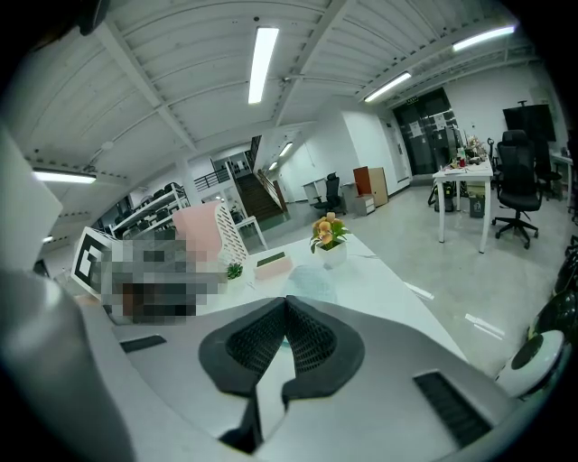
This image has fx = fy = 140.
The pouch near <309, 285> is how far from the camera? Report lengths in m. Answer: Approx. 0.28 meters
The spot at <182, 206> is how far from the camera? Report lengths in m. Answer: Approx. 2.39 meters
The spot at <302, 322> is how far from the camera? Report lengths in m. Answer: Approx. 0.08 meters
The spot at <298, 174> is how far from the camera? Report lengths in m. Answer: Approx. 4.85 meters
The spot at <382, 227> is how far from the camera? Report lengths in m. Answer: Approx. 1.90 meters
